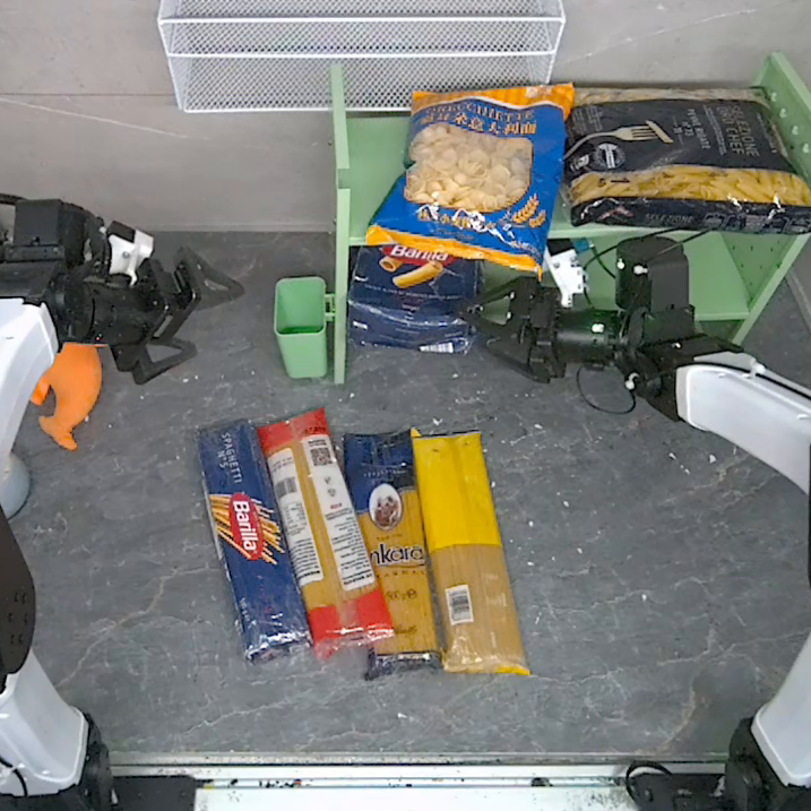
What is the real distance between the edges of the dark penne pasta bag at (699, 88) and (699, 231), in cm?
18.3
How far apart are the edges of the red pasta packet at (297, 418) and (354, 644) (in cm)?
26.4
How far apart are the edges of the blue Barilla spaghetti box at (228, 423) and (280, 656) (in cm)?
26.9
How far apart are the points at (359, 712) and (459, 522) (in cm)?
21.9
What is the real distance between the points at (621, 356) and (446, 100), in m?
0.339
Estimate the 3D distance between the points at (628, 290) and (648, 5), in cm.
42.3
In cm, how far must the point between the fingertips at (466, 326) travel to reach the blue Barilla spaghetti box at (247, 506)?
31.1
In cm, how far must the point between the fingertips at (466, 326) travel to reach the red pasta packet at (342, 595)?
30.9
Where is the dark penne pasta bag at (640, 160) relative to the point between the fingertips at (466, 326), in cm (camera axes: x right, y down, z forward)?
17.0, -17.0, -4.6
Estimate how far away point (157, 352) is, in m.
1.090
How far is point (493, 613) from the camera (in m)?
0.847
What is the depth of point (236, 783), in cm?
78.5
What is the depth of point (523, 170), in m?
0.837
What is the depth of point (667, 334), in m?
0.759
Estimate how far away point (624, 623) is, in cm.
87.4
